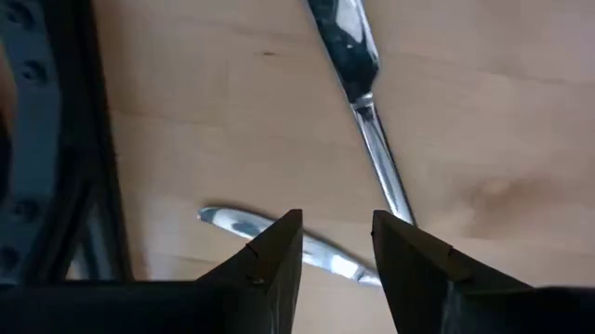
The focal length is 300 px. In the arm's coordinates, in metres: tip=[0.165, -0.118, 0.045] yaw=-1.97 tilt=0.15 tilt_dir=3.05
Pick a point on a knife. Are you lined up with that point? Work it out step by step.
Knife: at (367, 102)
Spot straight below the gripper: (315, 157)
Offset right in the picture ≈ 0.024 m
Offset up in the picture ≈ 0.030 m
Picture right, in the arm's axes = (cos(yaw), sin(yaw)) = (cos(-1.97), sin(-1.97)) = (-0.389, -0.921)
Picture up, in the arm's axes = (-sin(yaw), cos(yaw)) = (0.921, -0.389)
Move = offset right × picture right + offset up × picture up = 0.024 × (-0.389, -0.921) + 0.030 × (0.921, -0.389) = (0.018, -0.034) m
Target = tip + move = (0.165, -0.118) + (0.018, -0.034) = (0.183, -0.152) m
Length of the move = √(0.018² + (-0.034)²) = 0.038 m
Lined up (within 0.02 m)? 0.038 ≥ 0.02, so no
